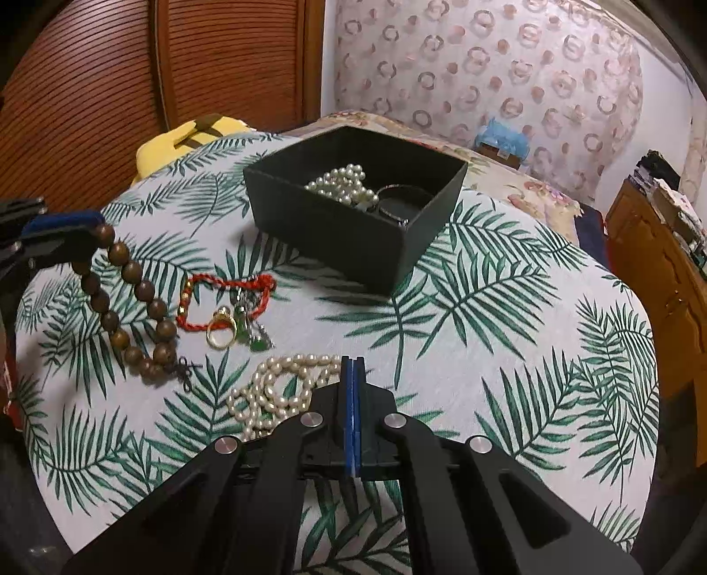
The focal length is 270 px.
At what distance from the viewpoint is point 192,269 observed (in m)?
0.18

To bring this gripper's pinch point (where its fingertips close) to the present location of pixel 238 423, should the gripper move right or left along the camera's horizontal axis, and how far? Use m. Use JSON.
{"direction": "left", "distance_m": 0.059}

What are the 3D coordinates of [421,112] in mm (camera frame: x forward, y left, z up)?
(1630, -520, 1383)

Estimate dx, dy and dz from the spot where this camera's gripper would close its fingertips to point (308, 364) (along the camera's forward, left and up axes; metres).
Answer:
(0.014, 0.025, 0.001)

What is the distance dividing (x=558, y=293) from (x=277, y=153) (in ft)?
0.84

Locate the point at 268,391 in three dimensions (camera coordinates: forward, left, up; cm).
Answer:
(13.1, 4.3, -4.8)

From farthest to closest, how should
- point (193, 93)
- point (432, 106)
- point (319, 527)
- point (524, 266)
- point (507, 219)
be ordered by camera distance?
point (432, 106), point (193, 93), point (507, 219), point (524, 266), point (319, 527)

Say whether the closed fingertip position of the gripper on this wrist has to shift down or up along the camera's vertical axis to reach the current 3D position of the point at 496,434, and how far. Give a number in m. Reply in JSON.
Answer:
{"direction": "down", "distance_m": 0.037}

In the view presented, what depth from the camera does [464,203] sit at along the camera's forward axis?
24.6 cm

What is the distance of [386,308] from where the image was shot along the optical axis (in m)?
0.17

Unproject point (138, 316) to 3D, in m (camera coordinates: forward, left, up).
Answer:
(0.154, 0.156, -0.013)

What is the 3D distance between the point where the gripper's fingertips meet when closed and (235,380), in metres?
0.07

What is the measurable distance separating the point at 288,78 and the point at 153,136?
684 mm

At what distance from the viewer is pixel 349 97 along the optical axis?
70.17 inches

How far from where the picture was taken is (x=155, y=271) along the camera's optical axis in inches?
7.13

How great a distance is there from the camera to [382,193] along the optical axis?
24.4 centimetres

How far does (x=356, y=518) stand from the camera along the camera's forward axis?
0.313 ft

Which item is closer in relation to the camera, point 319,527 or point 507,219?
point 319,527

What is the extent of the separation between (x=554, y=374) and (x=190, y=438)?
0.22 metres

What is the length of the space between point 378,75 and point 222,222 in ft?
6.93

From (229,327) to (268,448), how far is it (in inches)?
4.16

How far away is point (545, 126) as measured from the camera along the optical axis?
1214 mm

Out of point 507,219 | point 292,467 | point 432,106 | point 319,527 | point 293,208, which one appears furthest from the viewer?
point 432,106

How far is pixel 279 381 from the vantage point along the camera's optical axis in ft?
0.45

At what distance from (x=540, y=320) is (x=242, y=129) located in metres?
0.79

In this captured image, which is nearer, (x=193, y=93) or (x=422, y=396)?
(x=422, y=396)
